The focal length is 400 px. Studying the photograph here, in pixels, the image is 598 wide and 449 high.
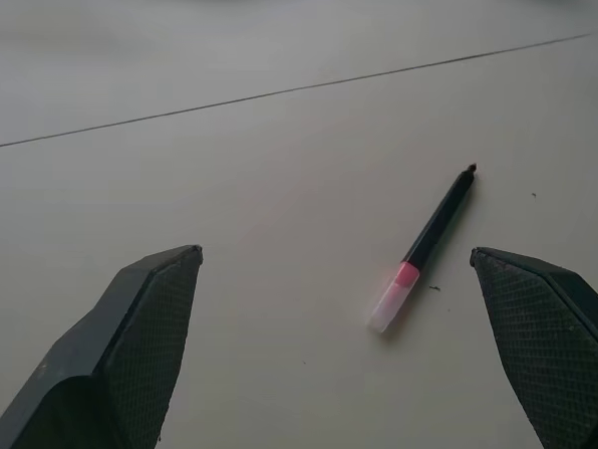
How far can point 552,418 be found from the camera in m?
0.071

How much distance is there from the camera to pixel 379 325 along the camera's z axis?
0.527 ft

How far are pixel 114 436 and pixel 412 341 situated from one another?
123 mm

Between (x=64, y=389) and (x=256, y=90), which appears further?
(x=256, y=90)

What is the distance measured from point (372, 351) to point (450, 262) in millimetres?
62

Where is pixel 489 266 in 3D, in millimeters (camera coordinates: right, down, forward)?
(46, 10, 96)

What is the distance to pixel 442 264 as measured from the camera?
184 mm

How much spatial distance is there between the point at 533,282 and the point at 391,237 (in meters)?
0.110

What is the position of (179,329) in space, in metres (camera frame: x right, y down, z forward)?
(-0.026, 0.023, 0.085)

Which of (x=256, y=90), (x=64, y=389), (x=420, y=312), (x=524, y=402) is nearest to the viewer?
(x=64, y=389)

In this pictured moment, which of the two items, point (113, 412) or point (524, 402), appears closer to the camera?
point (113, 412)

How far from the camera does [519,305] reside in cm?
8.1

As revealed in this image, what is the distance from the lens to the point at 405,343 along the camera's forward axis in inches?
6.20

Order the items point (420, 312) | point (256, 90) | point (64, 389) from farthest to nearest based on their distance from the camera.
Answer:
point (256, 90), point (420, 312), point (64, 389)

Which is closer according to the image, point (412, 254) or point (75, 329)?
point (75, 329)

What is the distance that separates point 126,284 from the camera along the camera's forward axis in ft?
0.234

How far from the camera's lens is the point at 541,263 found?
0.082 metres

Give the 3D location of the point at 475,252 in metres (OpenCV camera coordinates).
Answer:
(0.048, 0.008, 0.106)

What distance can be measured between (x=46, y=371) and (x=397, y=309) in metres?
0.136

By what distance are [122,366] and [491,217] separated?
0.194 m

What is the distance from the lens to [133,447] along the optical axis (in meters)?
0.063

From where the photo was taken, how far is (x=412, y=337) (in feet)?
0.522
